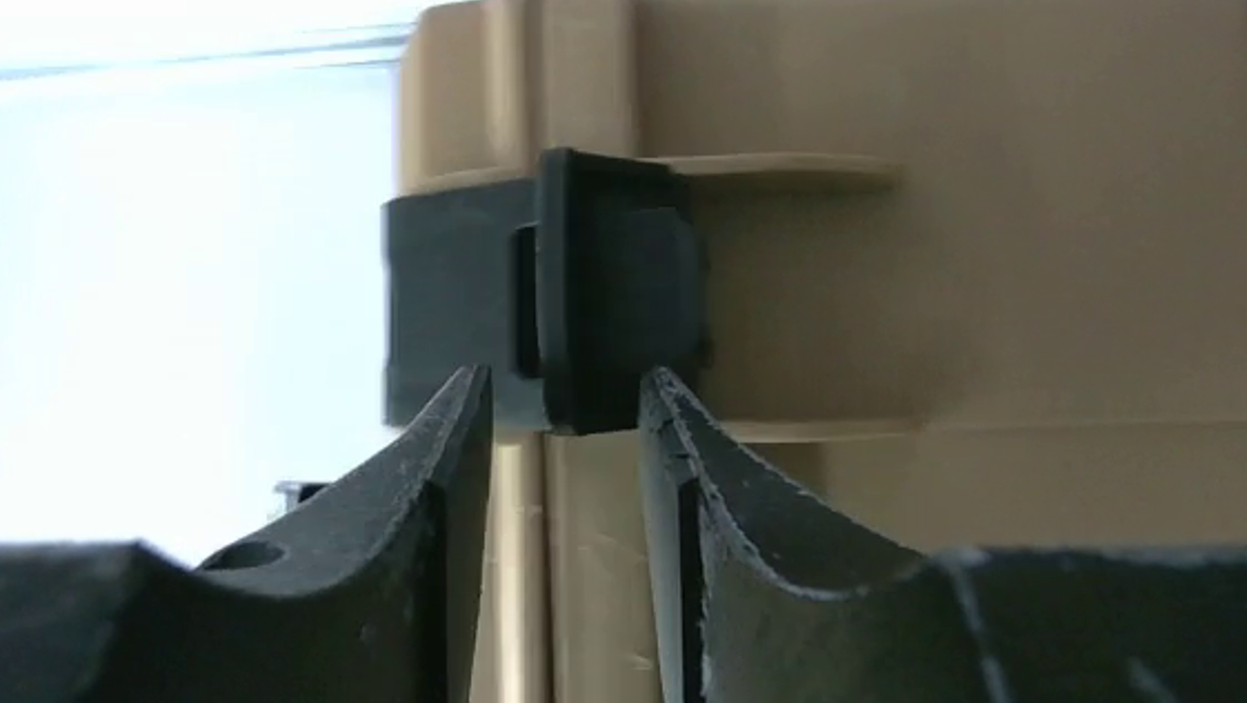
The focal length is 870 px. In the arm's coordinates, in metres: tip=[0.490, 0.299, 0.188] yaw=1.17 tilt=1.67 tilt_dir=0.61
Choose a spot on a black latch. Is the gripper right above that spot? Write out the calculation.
Black latch: pixel (610, 283)
Spot straight below the gripper: (561, 388)
Error right in the picture ≈ 0.017 m
Error up in the picture ≈ -0.014 m (measured parallel to the ground, though from here the point appears above the landing spot)
Picture right, in the arm's axes = (cos(yaw), sin(yaw)) = (cos(1.17), sin(1.17)) = (0.390, 0.921)
Picture up, in the arm's axes = (-sin(yaw), cos(yaw)) = (-0.921, 0.390)
Move = error right · picture right + error up · picture up = 0.017 · (0.390, 0.921) + (-0.014) · (-0.921, 0.390) = (0.020, 0.010) m
Goal = tip + move = (0.490, 0.299) + (0.020, 0.010) = (0.510, 0.309) m
Distance to move = √(0.020² + 0.010²) = 0.022 m
Lined up (within 0.02 m)? 0.022 ≥ 0.02, so no
